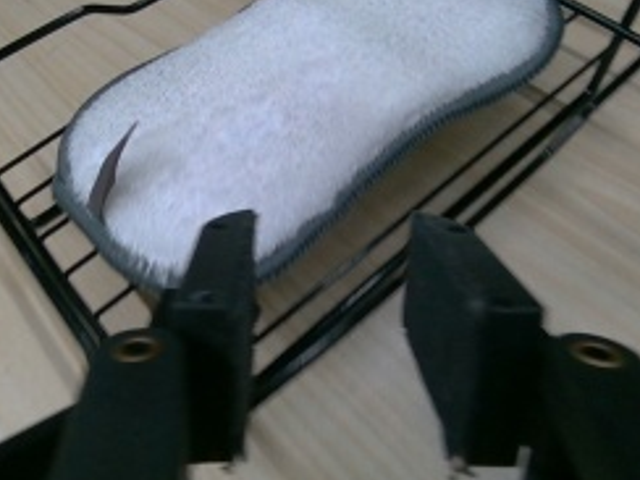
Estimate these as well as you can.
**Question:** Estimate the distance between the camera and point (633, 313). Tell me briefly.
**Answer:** Roughly 0.181m.

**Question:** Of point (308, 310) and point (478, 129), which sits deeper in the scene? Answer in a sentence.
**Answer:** Point (478, 129) is further.

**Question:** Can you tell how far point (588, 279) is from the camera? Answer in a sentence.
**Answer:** That's 0.187m.

